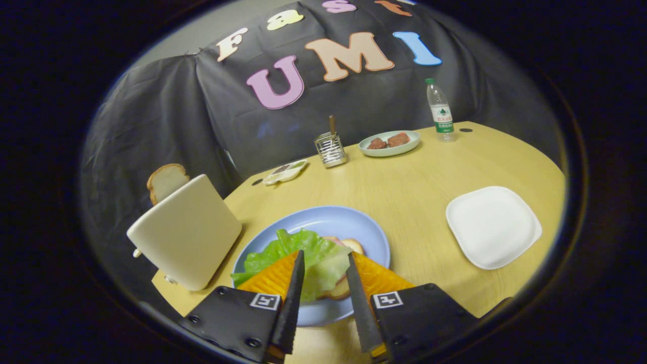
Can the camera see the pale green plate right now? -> yes
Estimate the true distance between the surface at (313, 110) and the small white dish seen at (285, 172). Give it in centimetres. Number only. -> 41.3
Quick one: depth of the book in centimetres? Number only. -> not in the image
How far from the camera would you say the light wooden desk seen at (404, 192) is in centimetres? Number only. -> 28.4
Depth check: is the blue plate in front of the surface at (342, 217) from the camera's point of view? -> yes
